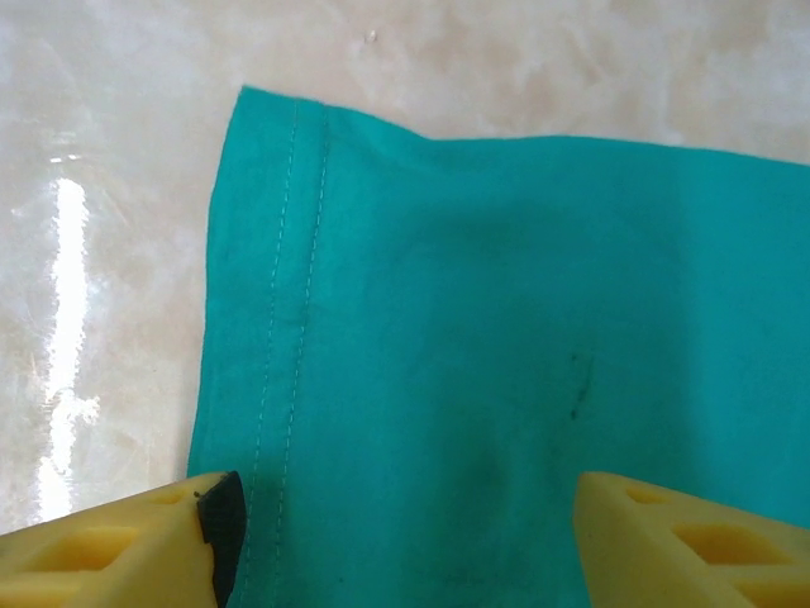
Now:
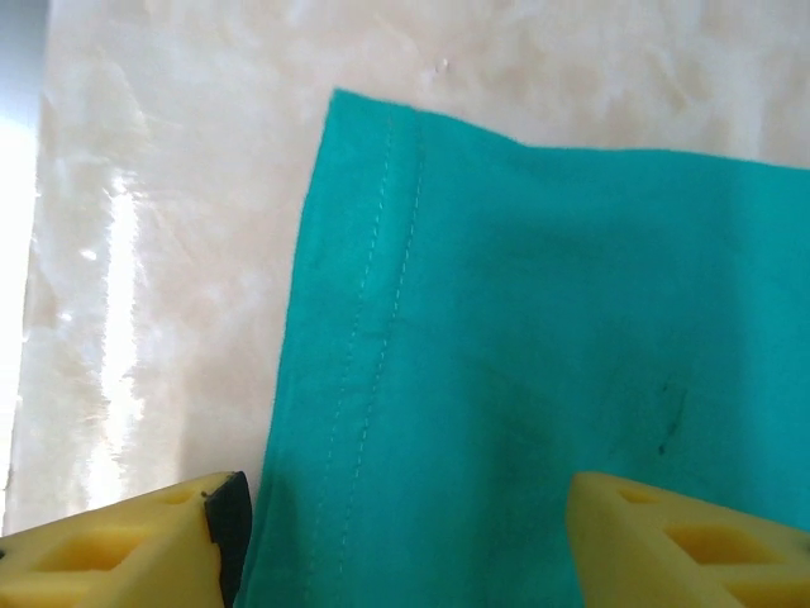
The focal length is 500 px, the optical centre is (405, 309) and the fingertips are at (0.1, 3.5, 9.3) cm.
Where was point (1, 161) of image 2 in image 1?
out of view
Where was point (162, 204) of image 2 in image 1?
[96, 164]
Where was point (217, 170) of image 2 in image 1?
[149, 132]
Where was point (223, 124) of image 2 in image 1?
[155, 89]
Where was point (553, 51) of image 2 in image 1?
[476, 24]
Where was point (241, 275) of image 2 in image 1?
[175, 233]
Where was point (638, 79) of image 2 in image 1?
[554, 53]
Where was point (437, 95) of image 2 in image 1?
[364, 65]
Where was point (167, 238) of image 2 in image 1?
[102, 198]
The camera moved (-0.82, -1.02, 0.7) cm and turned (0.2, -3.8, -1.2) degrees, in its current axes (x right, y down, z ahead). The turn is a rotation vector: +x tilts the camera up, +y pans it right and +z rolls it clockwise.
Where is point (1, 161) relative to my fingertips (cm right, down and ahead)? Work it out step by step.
Match in image 1: out of view, so can't triangulate
Estimated depth ≈ 10.2 cm
Right of the camera ≈ -8.4 cm
Down from the camera ≈ -3.1 cm
Offset = (right, down, depth) − fingertips = (-8.4, -3.1, 10.2) − (0.1, 3.5, 9.3) = (-8.5, -6.6, 0.9) cm
Between the fingers? no
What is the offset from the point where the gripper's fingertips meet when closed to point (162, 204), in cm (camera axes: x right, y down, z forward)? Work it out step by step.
Match in image 1: (96, 164)
Lens distortion: small
With the camera's turn undone = (96, 164) rotated by (-0.2, 3.8, 1.2) degrees = (143, 165)
Parallax in y = 165 − 204 = -39 px
Pixels from centre = 165 − 309 = -144 px
Depth = (focal length × move down − pixels from centre × move ahead) / parallax = (500 × (-1.02) − (-144) × 0.7) / (-39) = (-510 − (-100.8)) / (-39) = -409.2 / (-39) = 10.5 cm
Right of the camera = (x − centre x) × depth / focal length = (162 − 405) × 10.5 / 500 = -5.1 cm
Down from the camera = (y − centre y) × depth / focal length = (204 − 309) × 10.5 / 500 = -2.2 cm
Offset = (right, down, depth) − fingertips = (-5.1, -2.2, 10.5) − (0.1, 3.5, 9.3) = (-5.2, -5.7, 1.2) cm
Between the fingers? no
